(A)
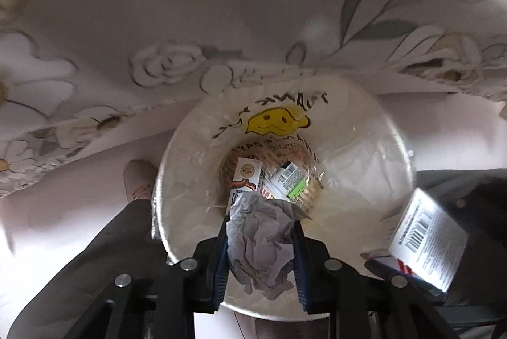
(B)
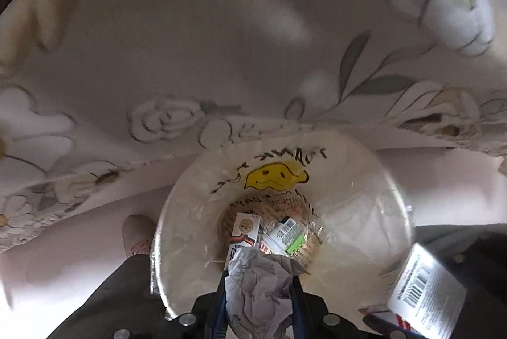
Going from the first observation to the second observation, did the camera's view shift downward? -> no
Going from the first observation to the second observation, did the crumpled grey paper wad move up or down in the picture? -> down
